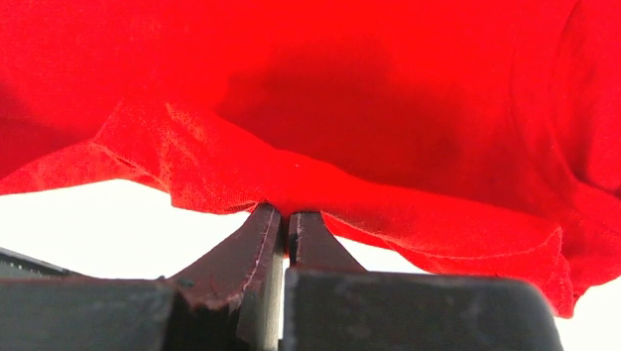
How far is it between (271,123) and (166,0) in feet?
0.29

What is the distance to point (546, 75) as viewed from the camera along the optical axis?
0.21m

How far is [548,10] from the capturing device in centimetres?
19.8

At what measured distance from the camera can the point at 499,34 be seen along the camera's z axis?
0.679 ft

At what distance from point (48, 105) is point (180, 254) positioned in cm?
13.2

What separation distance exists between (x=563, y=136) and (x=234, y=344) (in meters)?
0.21

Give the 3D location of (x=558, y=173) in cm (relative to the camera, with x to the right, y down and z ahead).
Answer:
(12.6, -0.1, 21.8)

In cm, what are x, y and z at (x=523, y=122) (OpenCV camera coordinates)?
(10.9, -2.7, 21.8)

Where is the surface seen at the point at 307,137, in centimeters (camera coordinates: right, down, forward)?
(-0.2, -2.2, 24.3)

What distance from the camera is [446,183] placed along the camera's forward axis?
23.9 centimetres

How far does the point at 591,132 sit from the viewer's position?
207mm

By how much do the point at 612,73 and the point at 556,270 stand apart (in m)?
0.10

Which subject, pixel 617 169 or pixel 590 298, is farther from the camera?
pixel 590 298

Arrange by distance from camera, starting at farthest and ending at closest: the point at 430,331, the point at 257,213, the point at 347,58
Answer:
the point at 347,58, the point at 257,213, the point at 430,331

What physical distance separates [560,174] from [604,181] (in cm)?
1.9

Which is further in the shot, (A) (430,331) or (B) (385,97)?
(B) (385,97)

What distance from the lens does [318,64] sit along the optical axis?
0.23 metres

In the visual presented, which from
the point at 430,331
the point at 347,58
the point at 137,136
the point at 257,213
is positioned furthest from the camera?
the point at 347,58

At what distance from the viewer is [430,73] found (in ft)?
0.73

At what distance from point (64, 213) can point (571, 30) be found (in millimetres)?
340

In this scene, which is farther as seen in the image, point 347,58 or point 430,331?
point 347,58

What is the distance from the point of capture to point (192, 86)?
0.806 ft

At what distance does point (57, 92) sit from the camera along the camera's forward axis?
0.26m
